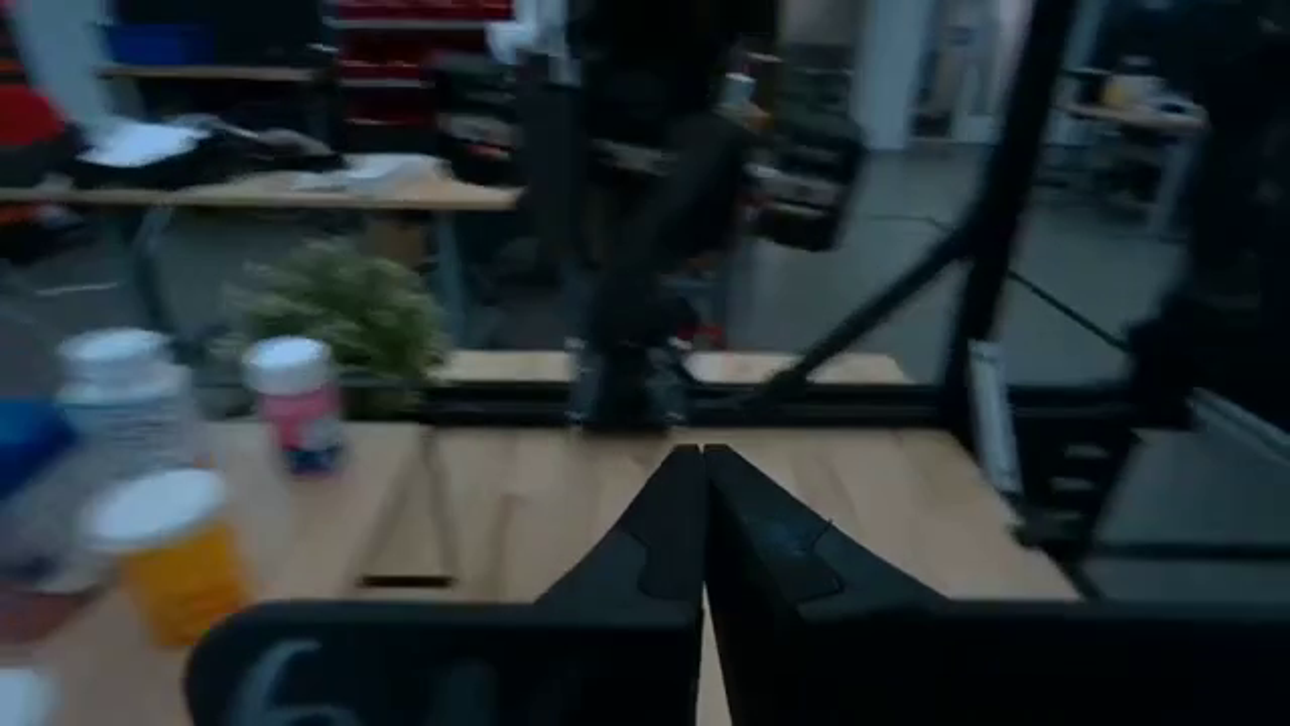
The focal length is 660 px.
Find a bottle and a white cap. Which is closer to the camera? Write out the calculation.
Bottle: pixel (285, 361), depth ≈ 35.4 cm
White cap: pixel (154, 507), depth ≈ 26.3 cm
Comparison: 26.3 < 35.4
Closer to the camera: white cap
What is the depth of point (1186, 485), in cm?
211.1
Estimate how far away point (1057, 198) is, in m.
5.142
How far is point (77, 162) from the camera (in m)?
1.920
